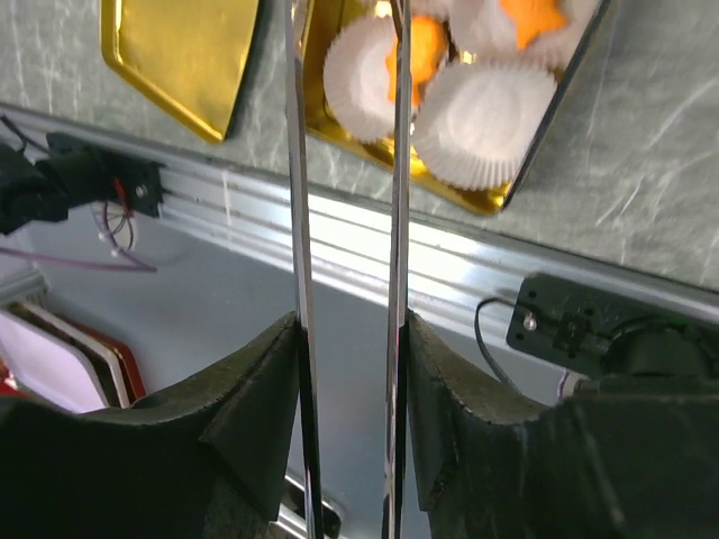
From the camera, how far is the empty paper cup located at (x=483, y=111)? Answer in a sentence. The empty paper cup located at (x=483, y=111) appears at a camera distance of 0.299 meters.
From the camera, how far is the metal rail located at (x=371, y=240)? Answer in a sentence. The metal rail located at (x=371, y=240) appears at a camera distance of 0.396 meters.
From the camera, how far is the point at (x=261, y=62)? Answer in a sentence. The point at (x=261, y=62) appears at a camera distance of 0.375 meters.
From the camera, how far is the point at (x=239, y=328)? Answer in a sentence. The point at (x=239, y=328) appears at a camera distance of 0.544 meters.
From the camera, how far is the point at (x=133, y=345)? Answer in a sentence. The point at (x=133, y=345) appears at a camera distance of 0.707 meters.
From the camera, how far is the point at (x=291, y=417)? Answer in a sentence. The point at (x=291, y=417) appears at a camera distance of 0.127 meters.
